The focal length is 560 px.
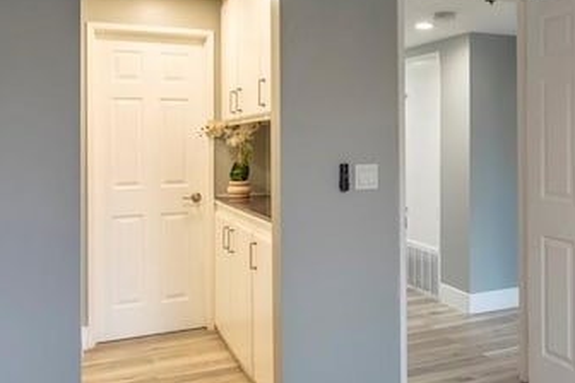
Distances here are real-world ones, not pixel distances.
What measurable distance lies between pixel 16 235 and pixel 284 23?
1336mm

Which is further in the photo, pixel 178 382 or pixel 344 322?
pixel 178 382

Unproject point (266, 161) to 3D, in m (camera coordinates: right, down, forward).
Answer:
(-0.14, -0.22, 4.19)

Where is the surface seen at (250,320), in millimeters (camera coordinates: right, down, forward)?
(-186, 704, 3132)

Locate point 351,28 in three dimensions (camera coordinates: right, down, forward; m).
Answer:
(0.30, -0.76, 2.54)

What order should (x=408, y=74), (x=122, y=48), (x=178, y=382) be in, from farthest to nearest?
1. (x=408, y=74)
2. (x=122, y=48)
3. (x=178, y=382)

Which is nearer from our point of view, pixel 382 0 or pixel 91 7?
pixel 382 0

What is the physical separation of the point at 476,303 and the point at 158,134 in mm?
2845

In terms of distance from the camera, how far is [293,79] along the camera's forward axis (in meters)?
2.46

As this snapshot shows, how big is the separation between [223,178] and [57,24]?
2195 mm

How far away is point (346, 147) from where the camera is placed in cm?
256

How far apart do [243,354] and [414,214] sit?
261 cm

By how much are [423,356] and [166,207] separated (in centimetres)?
213

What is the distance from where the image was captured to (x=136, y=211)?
423 cm

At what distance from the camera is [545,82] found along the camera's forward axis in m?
2.66

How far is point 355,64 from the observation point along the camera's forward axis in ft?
8.37

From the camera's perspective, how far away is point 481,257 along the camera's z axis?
14.7 ft

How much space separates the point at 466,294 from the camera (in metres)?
4.52

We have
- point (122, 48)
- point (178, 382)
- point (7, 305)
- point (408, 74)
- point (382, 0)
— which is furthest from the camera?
point (408, 74)

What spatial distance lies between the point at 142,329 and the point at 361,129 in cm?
254

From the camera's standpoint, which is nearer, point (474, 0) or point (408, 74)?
point (474, 0)

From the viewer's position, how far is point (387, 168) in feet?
8.59

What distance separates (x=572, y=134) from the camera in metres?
2.50
